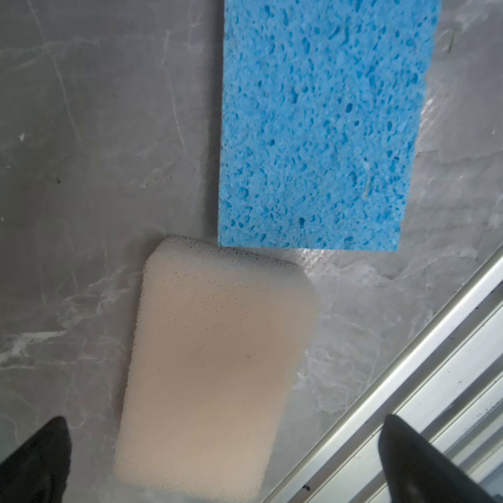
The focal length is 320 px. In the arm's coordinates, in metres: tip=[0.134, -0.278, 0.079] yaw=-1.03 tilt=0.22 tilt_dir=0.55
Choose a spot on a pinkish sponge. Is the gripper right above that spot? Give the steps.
Pinkish sponge: pixel (210, 373)
Going straight down, the gripper lands at: (227, 359)
Offset right in the picture ≈ -0.007 m
Offset up in the picture ≈ -0.006 m
Picture right, in the arm's axes = (cos(yaw), sin(yaw)) = (cos(-1.03), sin(-1.03)) = (0.515, -0.857)
Picture up, in the arm's axes = (-sin(yaw), cos(yaw)) = (0.857, 0.515)
Move = offset right × picture right + offset up × picture up = -0.007 × (0.515, -0.857) + (-0.006) × (0.857, 0.515) = (-0.009, 0.003) m
Target = tip + move = (0.134, -0.278) + (-0.009, 0.003) = (0.125, -0.275) m
Length of the move = √((-0.009)² + 0.003²) = 0.009 m
Lined up (within 0.02 m)? 0.009 < 0.02, so yes
